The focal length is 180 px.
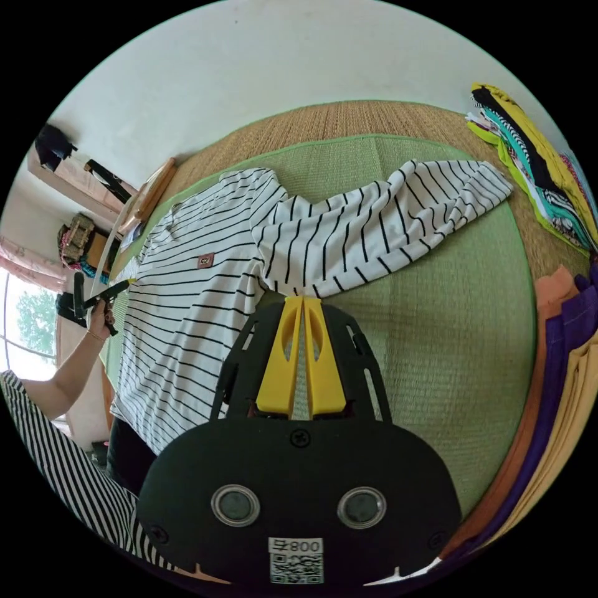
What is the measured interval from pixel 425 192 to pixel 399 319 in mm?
197

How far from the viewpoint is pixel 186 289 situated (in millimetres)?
304

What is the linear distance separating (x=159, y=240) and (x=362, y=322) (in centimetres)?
61.3

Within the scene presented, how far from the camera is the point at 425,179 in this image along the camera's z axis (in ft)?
0.63

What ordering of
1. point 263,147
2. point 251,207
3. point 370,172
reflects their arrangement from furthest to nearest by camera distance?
point 263,147 > point 251,207 > point 370,172

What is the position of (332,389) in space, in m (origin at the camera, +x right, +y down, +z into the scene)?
(0.012, 0.034, 0.065)

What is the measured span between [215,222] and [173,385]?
0.34 metres

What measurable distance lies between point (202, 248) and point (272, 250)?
17.9 cm

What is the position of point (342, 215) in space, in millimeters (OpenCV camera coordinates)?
(55, -120, 218)

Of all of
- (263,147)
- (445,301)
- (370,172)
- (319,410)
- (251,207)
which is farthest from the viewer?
(263,147)

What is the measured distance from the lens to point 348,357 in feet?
0.25

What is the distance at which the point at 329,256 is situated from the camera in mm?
216

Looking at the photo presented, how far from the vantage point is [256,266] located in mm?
239

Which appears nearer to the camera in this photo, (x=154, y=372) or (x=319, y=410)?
(x=319, y=410)

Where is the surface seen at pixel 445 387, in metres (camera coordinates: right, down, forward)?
(0.154, 0.090, 0.138)

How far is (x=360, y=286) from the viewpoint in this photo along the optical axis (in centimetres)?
19.7

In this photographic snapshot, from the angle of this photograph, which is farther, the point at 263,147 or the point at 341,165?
the point at 263,147

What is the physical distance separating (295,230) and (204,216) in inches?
10.45

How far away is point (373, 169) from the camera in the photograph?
0.738ft

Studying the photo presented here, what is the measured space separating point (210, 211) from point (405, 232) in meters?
0.40

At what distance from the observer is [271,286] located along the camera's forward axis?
0.737 ft

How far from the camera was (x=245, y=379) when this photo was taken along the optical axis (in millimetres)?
67

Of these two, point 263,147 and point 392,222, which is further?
point 263,147
